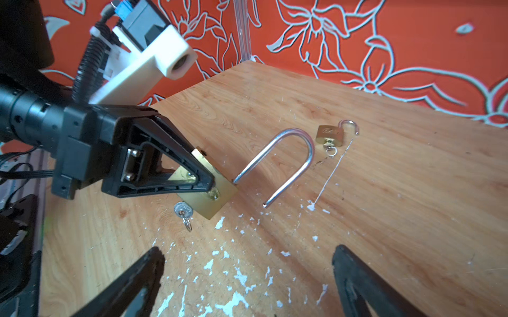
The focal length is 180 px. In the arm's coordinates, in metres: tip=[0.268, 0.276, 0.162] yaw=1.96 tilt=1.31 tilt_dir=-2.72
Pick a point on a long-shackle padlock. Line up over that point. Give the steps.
Long-shackle padlock: at (217, 204)
Spot straight below the gripper: (266, 311)
Error right in the image ≈ -0.036 m
Error up in the image ≈ 0.065 m
Image right, in the arm's axes = (cos(yaw), sin(yaw)) = (cos(1.96), sin(1.96)) = (-0.379, 0.925)
Image up, in the arm's axes = (-sin(yaw), cos(yaw)) = (-0.925, -0.379)
Move = error right × image right + error up × image up = -0.036 × (-0.379, 0.925) + 0.065 × (-0.925, -0.379) = (-0.046, -0.058) m
Goal = tip + move = (0.268, 0.276) + (-0.046, -0.058) = (0.222, 0.218) m
Distance to move = √((-0.046)² + (-0.058)²) = 0.074 m
Already lined up (within 0.02 m)? 0.074 ≥ 0.02, so no
